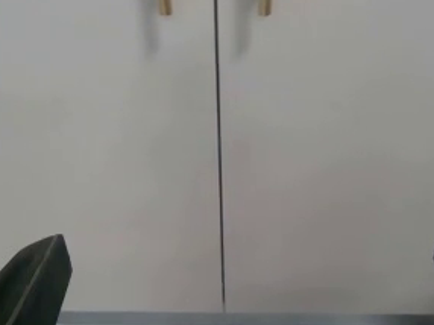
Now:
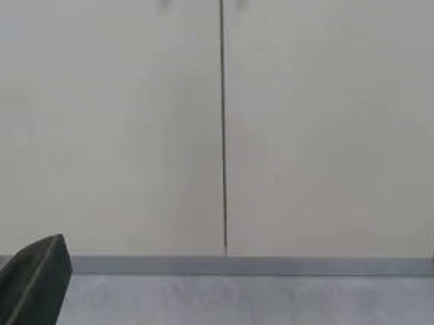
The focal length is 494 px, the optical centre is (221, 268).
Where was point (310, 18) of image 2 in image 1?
[322, 69]
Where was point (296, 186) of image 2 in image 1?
[303, 243]
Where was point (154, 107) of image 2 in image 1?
[140, 163]
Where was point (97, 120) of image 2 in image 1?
[77, 177]
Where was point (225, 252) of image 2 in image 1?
[223, 308]
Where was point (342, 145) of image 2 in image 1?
[356, 202]
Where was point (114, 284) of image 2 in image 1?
out of view
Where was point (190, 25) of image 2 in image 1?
[181, 76]
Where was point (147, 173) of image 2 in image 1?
[135, 231]
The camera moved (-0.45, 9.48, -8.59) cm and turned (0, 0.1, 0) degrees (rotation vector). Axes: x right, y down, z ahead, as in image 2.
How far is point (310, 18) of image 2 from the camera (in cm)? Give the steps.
Match in image 1: (322, 69)
Lens distortion: small
Without the rotation = (322, 69) rotated by (0, -0.1, 0) degrees = (321, 69)
Shift in y = 69 − 18 = 51 px
Pixels from centre = 69 − 268 = -199 px
Depth = (focal length × move down − pixels from centre × move ahead) / shift = (494 × 9.48 − (-199) × (-8.59)) / 51 = (4683.12 − 1709.41) / 51 = 2973.71 / 51 = 58.3 cm
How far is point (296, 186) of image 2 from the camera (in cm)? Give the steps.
Match in image 1: (303, 243)
Lens distortion: small
Without the rotation = (303, 243) rotated by (0, -0.1, 0) degrees = (302, 243)
Shift in y = 243 − 186 = 57 px
Pixels from centre = 243 − 268 = -25 px
Depth = (focal length × move down − pixels from centre × move ahead) / shift = (494 × 9.48 − (-25) × (-8.59)) / 57 = (4683.12 − 214.75) / 57 = 4468.37 / 57 = 78.4 cm
